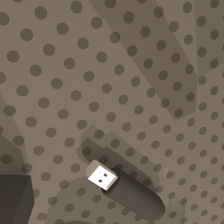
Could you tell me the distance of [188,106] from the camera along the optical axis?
5.31 inches

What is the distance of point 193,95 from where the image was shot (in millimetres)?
134

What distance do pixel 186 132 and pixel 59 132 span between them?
0.065m

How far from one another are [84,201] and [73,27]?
0.270ft

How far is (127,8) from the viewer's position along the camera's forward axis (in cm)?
11.0

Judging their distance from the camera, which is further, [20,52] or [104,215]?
[104,215]

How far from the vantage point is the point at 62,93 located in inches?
4.45

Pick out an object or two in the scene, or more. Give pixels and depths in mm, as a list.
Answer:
- plug [126,191]: 124 mm

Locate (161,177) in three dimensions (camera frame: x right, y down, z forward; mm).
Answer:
(26, 35, 144)

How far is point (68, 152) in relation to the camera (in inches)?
4.82

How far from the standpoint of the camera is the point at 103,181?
121 mm

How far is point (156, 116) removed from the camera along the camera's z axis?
13.1cm

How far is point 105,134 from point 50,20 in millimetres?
55

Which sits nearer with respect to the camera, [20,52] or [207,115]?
[20,52]

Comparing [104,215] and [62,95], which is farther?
[104,215]

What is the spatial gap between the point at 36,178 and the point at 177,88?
7.8 centimetres

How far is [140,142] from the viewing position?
133mm

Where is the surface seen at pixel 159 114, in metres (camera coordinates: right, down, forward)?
(0.023, 0.001, 0.131)
